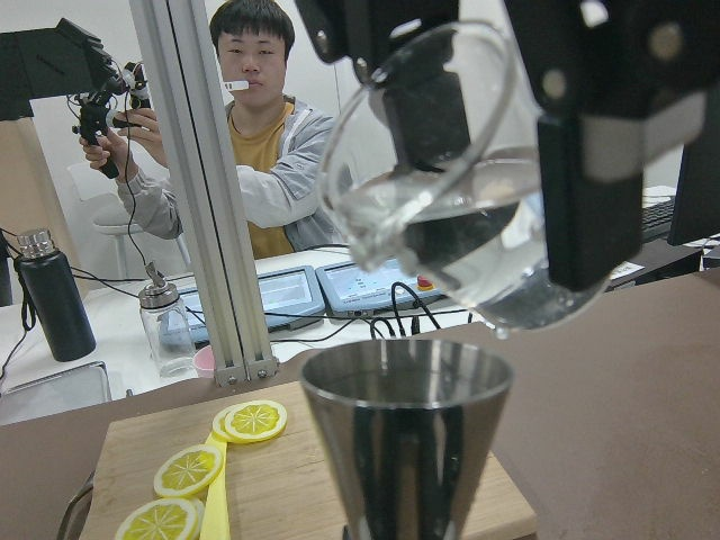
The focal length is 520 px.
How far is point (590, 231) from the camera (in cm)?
11.2
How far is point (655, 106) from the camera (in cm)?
9.0
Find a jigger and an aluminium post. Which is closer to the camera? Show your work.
Jigger: at (405, 439), depth: about 13.2 cm
Aluminium post: at (201, 190), depth: about 50.4 cm
Depths: 13.2 < 50.4
Closer: jigger
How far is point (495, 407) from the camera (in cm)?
13.3
